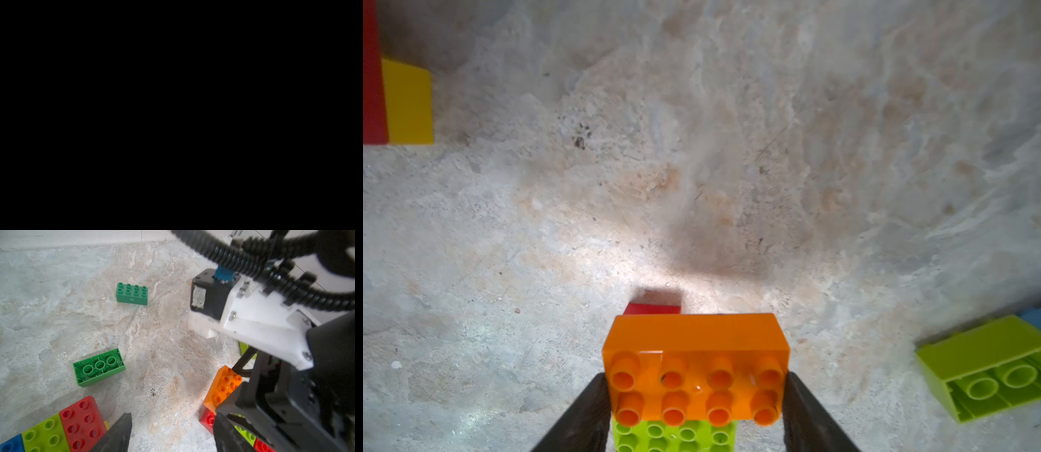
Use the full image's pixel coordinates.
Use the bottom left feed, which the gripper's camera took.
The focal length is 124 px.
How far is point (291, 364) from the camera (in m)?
0.080
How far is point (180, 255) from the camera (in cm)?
39.2
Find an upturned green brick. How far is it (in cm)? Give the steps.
Position in the image: (98, 367)
Edges: (94, 356), (102, 378)
Size in the image = √((102 − 94)² + (378 − 356)²) = 23 px
Actual size ≈ 3.6 cm
Distance from the camera = focal length × actual size / size in the image = 124 × 3.6 / 23 = 19.4 cm
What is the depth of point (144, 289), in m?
0.266
